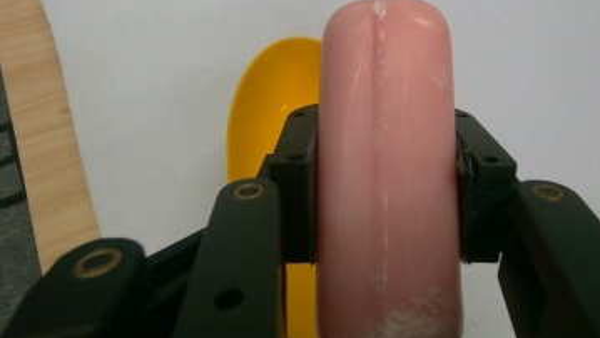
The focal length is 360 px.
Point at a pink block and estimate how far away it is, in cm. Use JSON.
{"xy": [386, 183], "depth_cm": 8.1}
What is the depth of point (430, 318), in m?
0.076
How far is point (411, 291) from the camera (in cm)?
7.6
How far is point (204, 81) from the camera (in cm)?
20.0
